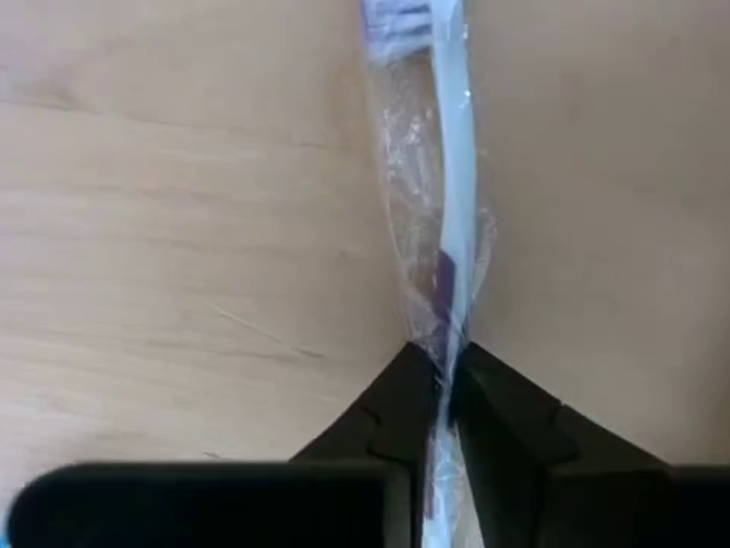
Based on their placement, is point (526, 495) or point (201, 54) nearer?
point (526, 495)

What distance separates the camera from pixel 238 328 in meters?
0.10

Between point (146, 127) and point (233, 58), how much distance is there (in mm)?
19

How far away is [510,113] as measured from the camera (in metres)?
0.08

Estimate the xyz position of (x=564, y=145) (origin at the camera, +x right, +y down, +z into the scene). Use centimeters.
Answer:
(3.6, -2.3, 8.6)

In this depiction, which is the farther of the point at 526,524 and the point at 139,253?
the point at 139,253

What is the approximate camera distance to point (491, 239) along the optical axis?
93mm

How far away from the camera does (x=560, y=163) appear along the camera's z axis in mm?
87

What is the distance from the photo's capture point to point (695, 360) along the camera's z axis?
0.10 m

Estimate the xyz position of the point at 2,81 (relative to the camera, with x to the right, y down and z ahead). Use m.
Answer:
(-0.060, -0.032, 0.084)

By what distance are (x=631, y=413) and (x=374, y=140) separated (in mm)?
79

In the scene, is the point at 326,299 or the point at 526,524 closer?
the point at 526,524

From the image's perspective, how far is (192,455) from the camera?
10.8cm

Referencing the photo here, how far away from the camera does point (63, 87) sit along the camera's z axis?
0.08 meters

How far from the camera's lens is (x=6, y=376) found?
3.95 inches

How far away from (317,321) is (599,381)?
0.197ft

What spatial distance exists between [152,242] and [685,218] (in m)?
0.10

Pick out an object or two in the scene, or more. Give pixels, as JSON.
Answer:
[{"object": "wrapped white toothbrush", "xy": [444, 168]}]
